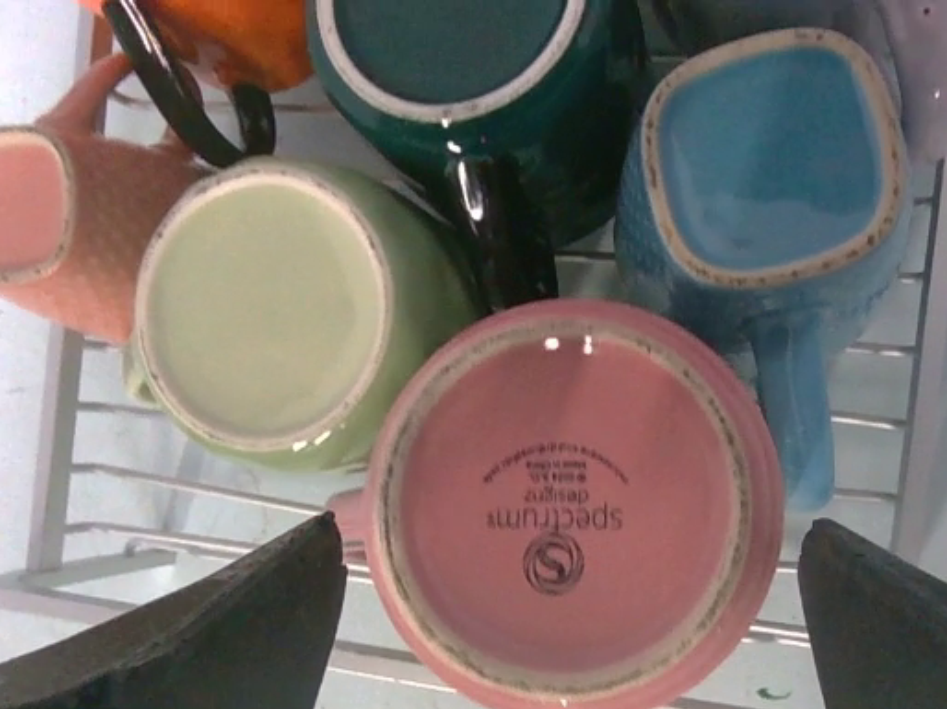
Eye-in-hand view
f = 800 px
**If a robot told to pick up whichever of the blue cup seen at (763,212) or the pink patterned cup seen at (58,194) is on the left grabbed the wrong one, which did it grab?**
The blue cup

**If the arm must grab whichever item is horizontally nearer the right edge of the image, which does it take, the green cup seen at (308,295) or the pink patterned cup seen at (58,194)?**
The green cup

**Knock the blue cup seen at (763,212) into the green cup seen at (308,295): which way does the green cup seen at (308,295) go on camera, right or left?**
Left

